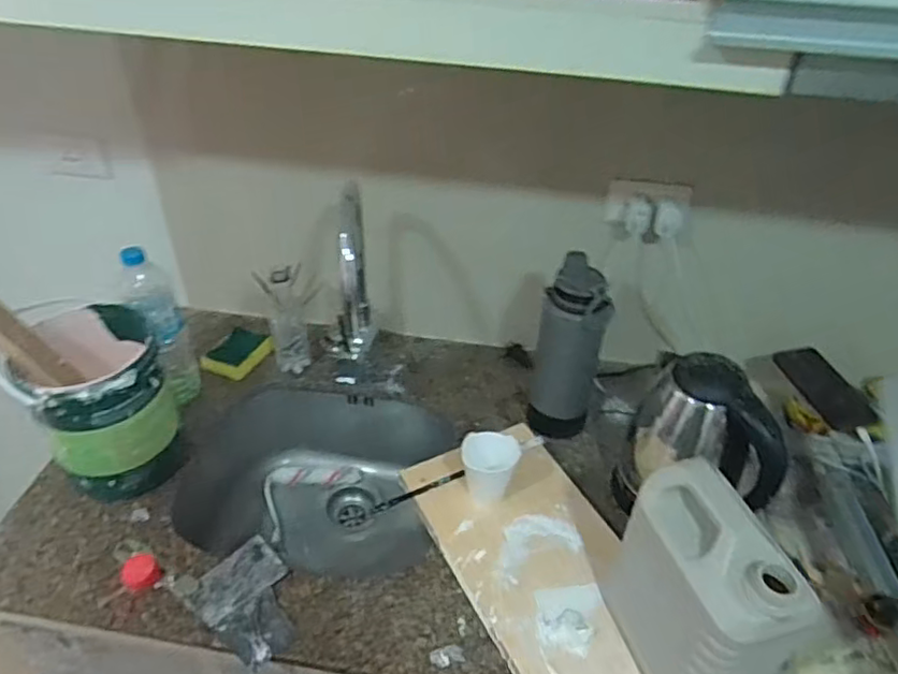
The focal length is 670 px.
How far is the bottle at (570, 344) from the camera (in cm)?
98.3
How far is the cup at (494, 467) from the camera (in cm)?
90.1
